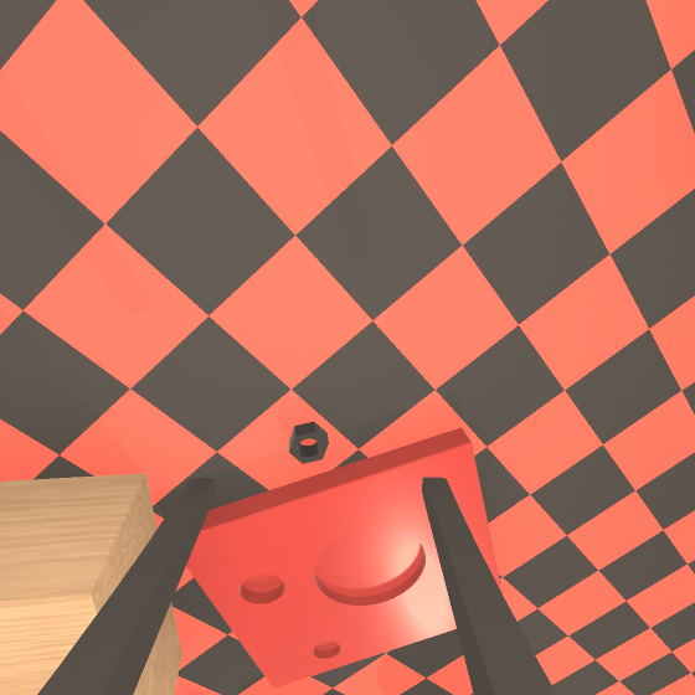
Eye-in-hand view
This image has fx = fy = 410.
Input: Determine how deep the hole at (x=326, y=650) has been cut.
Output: Approximately 0.003 meters
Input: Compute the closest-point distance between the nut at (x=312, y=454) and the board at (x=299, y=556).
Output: Approximately 0.012 meters
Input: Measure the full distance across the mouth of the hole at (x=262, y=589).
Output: Approximately 0.018 meters
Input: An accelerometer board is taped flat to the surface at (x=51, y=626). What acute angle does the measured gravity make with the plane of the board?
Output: Approximately 90°
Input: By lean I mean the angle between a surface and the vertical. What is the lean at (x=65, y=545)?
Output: Approximately 0°
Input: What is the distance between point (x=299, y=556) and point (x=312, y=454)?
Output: Approximately 0.048 meters
